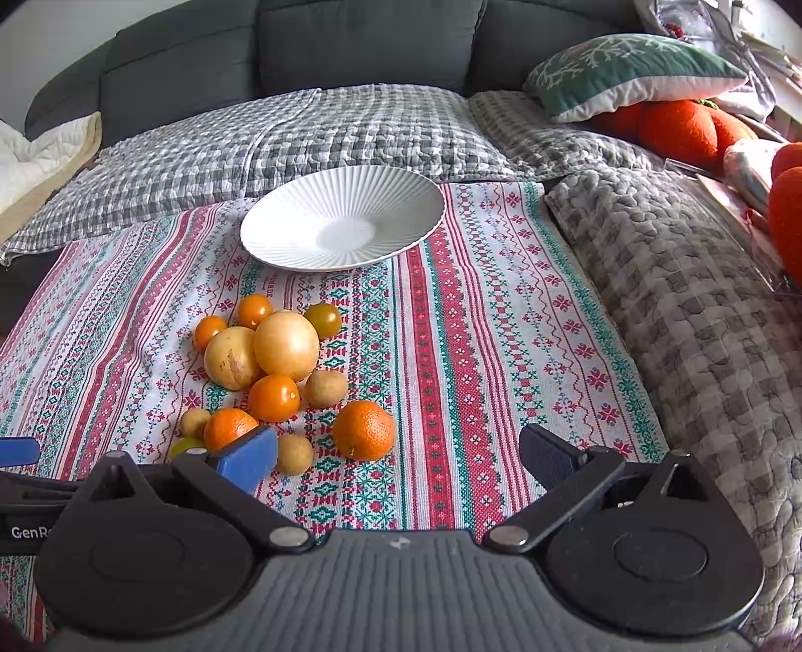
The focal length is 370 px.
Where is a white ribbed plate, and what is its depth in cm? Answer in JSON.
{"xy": [355, 216], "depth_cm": 40.7}
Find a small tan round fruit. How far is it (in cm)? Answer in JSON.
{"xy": [296, 454], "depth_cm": 21.1}
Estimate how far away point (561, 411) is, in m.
0.236
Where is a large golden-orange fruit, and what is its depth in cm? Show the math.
Position in the image: (285, 338)
Edges: (279, 374), (294, 312)
Apparent span = sqrt((294 - 279)^2 + (374 - 312)^2) = 64 px
Actual span ≈ 4.5 cm
Distance = focal length * actual span / apparent span = 370 * 4.5 / 64 = 26.0 cm
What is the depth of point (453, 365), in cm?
26.6
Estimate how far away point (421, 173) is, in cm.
43.5
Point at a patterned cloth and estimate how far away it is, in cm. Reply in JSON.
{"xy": [480, 333], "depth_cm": 28.7}
